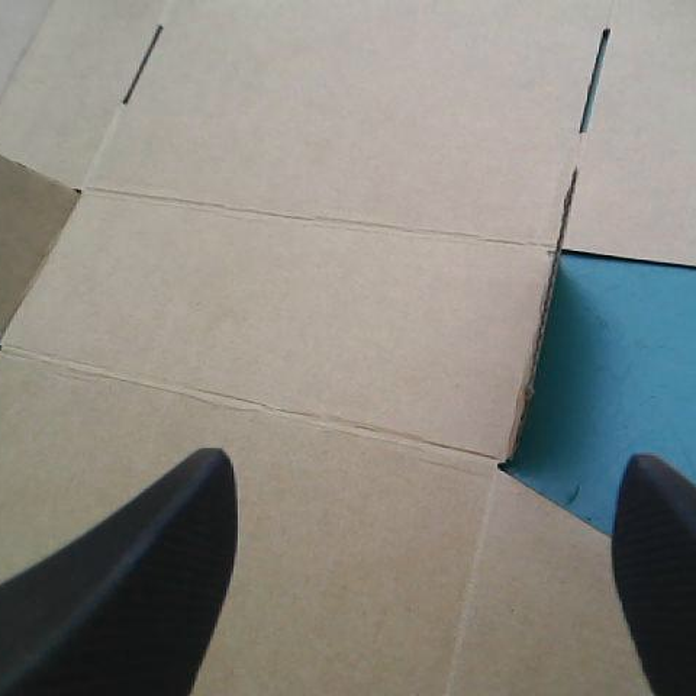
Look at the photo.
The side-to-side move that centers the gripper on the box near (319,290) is 5 cm left.
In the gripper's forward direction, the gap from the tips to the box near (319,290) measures 22 cm.
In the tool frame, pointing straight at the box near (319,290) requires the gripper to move down.
